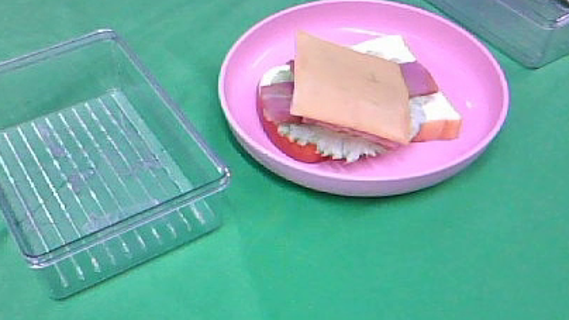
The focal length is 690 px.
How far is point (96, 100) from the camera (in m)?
0.554
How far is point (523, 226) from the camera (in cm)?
46.0
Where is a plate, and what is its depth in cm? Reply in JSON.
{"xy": [468, 72], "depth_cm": 53.8}
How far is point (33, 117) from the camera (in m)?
0.543
